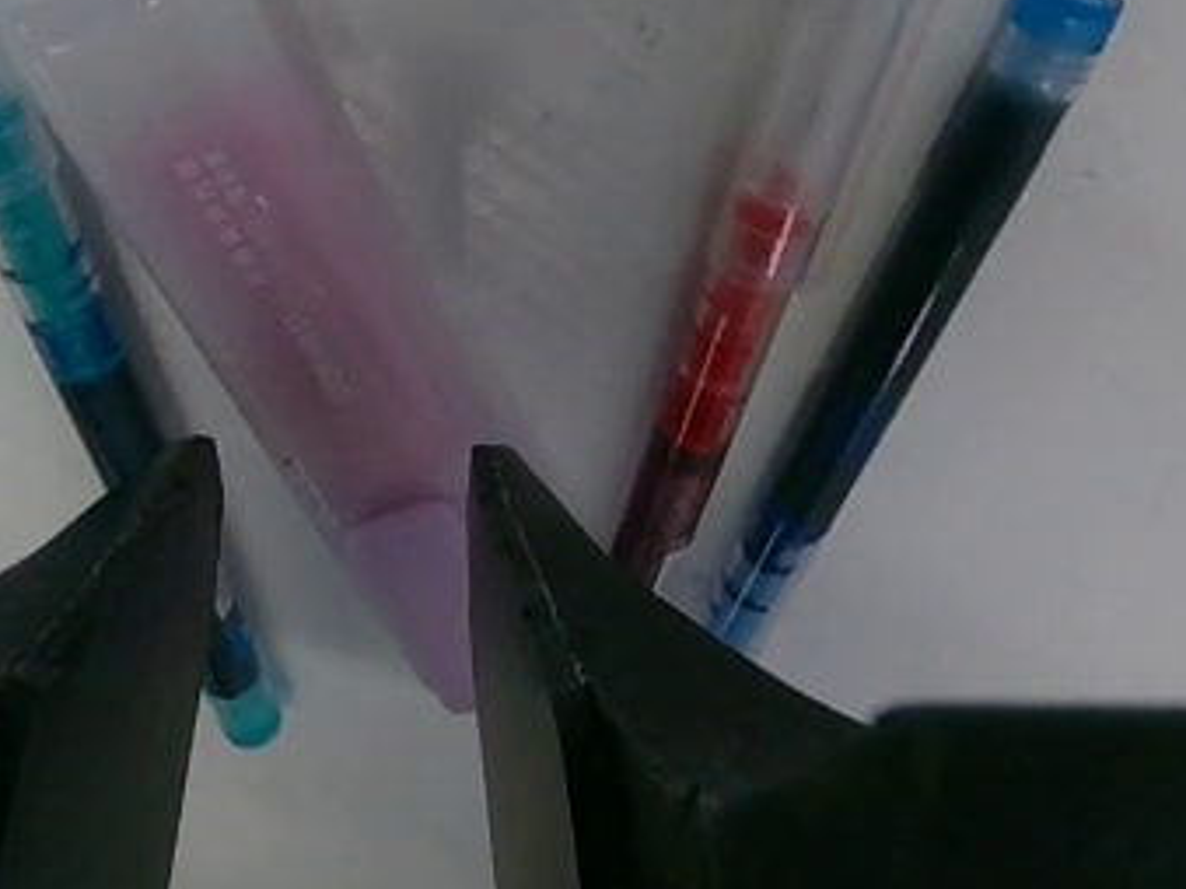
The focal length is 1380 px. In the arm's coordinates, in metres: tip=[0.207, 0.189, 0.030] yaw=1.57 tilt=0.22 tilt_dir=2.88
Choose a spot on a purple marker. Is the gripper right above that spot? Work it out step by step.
Purple marker: at (274, 292)
Spot straight below the gripper: (335, 409)
Offset right in the picture ~ -0.006 m
Offset up in the picture ~ 0.016 m
Picture right, in the arm's axes = (cos(yaw), sin(yaw)) = (cos(1.57), sin(1.57)) = (0.001, 1.000)
Picture up, in the arm's axes = (-sin(yaw), cos(yaw)) = (-1.000, 0.001)
Move = offset right * picture right + offset up * picture up = -0.006 * (0.001, 1.000) + 0.016 * (-1.000, 0.001) = (-0.016, -0.006) m
Target = tip + move = (0.207, 0.189) + (-0.016, -0.006) = (0.191, 0.183) m
Length of the move = sqrt((-0.016)**2 + (-0.006)**2) = 0.017 m
Lined up (within 0.02 m)? 0.017 < 0.02, so yes
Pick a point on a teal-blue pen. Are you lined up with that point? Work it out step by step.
Teal-blue pen: at (64, 344)
Spot straight below the gripper: (335, 409)
Offset right in the picture ~ -0.030 m
Offset up in the picture ~ 0.009 m
Picture right, in the arm's axes = (cos(yaw), sin(yaw)) = (cos(1.57), sin(1.57)) = (0.001, 1.000)
Picture up, in the arm's axes = (-sin(yaw), cos(yaw)) = (-1.000, 0.001)
Move = offset right * picture right + offset up * picture up = -0.030 * (0.001, 1.000) + 0.009 * (-1.000, 0.001) = (-0.009, -0.030) m
Target = tip + move = (0.207, 0.189) + (-0.009, -0.030) = (0.198, 0.159) m
Length of the move = sqrt((-0.009)**2 + (-0.030)**2) = 0.031 m
Lined up (within 0.02 m)? 0.031 >= 0.02, so no
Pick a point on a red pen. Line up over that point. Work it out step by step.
Red pen: at (739, 327)
Spot straight below the gripper: (335, 409)
Offset right in the picture ~ 0.047 m
Offset up in the picture ~ 0.007 m
Picture right, in the arm's axes = (cos(yaw), sin(yaw)) = (cos(1.57), sin(1.57)) = (0.001, 1.000)
Picture up, in the arm's axes = (-sin(yaw), cos(yaw)) = (-1.000, 0.001)
Move = offset right * picture right + offset up * picture up = 0.047 * (0.001, 1.000) + 0.007 * (-1.000, 0.001) = (-0.007, 0.047) m
Target = tip + move = (0.207, 0.189) + (-0.007, 0.047) = (0.200, 0.236) m
Length of the move = sqrt((-0.007)**2 + 0.047**2) = 0.048 m
Lined up already (within 0.02 m)? 0.048 >= 0.02, so no
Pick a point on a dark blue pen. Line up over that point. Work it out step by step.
Dark blue pen: at (904, 292)
Spot straight below the gripper: (335, 409)
Offset right in the picture ~ 0.066 m
Offset up in the picture ~ 0.010 m
Picture right, in the arm's axes = (cos(yaw), sin(yaw)) = (cos(1.57), sin(1.57)) = (0.001, 1.000)
Picture up, in the arm's axes = (-sin(yaw), cos(yaw)) = (-1.000, 0.001)
Move = offset right * picture right + offset up * picture up = 0.066 * (0.001, 1.000) + 0.010 * (-1.000, 0.001) = (-0.010, 0.066) m
Target = tip + move = (0.207, 0.189) + (-0.010, 0.066) = (0.197, 0.255) m
Length of the move = sqrt((-0.010)**2 + 0.066**2) = 0.067 m
Lined up already (within 0.02 m)? 0.067 >= 0.02, so no
